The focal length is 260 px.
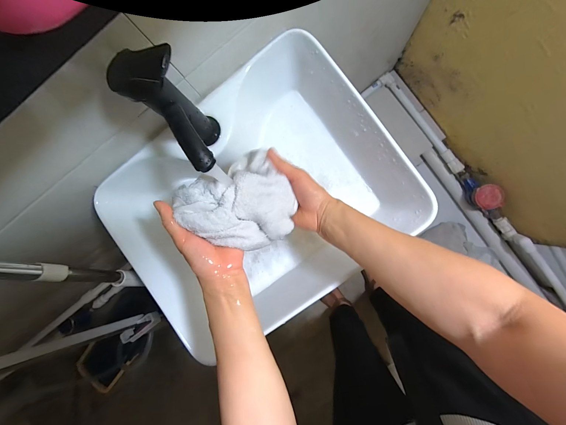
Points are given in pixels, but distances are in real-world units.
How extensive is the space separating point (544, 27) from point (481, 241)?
2.343 ft

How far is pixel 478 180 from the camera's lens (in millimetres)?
903

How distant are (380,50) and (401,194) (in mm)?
736

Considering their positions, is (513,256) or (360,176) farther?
(513,256)

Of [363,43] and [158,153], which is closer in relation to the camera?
[158,153]

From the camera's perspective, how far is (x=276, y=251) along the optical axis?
514 millimetres

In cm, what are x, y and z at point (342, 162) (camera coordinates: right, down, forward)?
(11.5, -9.6, 49.9)

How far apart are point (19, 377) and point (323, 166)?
1827 mm

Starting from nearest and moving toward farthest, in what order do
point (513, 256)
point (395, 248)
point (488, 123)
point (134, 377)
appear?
point (395, 248) → point (488, 123) → point (513, 256) → point (134, 377)

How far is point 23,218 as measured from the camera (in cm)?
44.7

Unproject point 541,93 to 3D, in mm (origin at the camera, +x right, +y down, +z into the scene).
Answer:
(556, -255, 557)

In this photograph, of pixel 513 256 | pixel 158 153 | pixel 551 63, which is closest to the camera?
pixel 158 153

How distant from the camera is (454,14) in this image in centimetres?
61.9

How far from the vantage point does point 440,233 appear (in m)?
0.987

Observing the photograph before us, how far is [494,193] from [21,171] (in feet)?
3.801

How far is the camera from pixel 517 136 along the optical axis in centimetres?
67.3

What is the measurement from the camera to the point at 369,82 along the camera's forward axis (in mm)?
929

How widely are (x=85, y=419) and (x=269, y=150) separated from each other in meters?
1.740

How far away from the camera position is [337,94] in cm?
42.2

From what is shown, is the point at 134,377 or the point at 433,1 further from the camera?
the point at 134,377

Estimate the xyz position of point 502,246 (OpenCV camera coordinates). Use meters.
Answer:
(0.783, 0.120, 0.922)

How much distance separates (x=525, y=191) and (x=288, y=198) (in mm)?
802

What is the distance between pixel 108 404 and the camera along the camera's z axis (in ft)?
4.464
